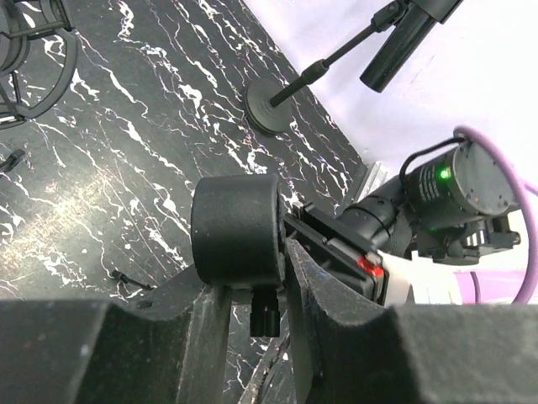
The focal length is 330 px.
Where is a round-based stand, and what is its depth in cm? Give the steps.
Location: (271, 121)
Edges: (261, 79), (275, 134)
Apparent span = √((275 − 261)² + (134 − 79)²) = 57 px
Real span ≈ 10.7 cm
Depth = focal length × real span / apparent span = 330 × 10.7 / 57 = 61.9 cm
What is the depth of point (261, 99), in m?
0.59
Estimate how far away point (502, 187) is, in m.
0.24
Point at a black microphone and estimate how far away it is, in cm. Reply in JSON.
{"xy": [424, 13], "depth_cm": 36.0}
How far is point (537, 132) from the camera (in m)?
0.59
